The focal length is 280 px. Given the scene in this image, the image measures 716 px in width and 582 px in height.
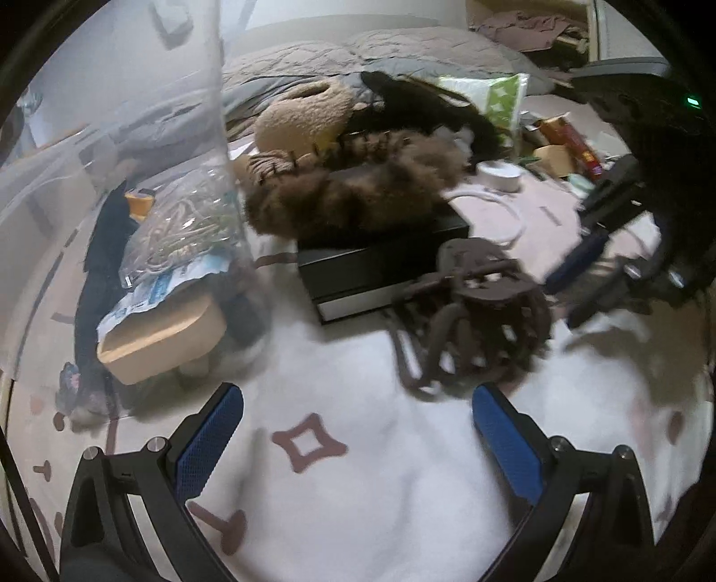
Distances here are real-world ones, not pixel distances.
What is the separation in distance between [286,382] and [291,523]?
0.243 ft

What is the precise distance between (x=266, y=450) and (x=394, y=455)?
0.06 meters

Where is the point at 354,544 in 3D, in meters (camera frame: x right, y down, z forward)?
(0.000, 0.094, 0.080)

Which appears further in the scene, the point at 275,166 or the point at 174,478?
the point at 275,166

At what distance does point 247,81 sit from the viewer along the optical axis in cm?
52.5

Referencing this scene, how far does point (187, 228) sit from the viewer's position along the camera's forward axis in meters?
0.15

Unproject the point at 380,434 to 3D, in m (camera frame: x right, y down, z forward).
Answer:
(0.011, 0.057, 0.114)

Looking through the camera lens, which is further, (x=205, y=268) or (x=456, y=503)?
(x=205, y=268)

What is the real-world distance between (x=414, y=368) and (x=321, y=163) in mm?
187

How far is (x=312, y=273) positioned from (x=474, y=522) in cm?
13.8

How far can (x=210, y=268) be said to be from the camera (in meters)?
0.13

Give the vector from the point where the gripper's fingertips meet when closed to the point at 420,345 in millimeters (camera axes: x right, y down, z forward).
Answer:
(34, -15, 11)

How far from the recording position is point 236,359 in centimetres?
15.5

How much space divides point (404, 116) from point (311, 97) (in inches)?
4.53

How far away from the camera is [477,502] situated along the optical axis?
85mm

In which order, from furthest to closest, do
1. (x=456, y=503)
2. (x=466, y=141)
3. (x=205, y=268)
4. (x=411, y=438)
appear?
(x=466, y=141)
(x=205, y=268)
(x=411, y=438)
(x=456, y=503)

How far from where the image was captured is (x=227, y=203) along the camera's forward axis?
0.16 meters

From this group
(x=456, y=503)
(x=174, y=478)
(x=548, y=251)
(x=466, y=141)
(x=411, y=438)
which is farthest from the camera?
(x=466, y=141)

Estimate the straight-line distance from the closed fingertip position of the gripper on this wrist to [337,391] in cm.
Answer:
1.1

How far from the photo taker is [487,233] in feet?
0.65

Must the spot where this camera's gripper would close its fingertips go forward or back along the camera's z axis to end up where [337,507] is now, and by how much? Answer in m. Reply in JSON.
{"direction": "back", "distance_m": 0.039}

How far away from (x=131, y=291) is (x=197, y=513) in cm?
13.5

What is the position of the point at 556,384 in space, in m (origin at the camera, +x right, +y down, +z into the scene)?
(0.106, 0.041, 0.113)

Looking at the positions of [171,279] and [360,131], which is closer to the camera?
[171,279]

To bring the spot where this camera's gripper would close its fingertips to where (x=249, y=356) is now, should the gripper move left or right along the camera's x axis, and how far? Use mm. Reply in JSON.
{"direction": "left", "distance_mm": 64}

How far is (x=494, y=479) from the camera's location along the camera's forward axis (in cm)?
9.0

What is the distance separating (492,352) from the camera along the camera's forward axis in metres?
0.11
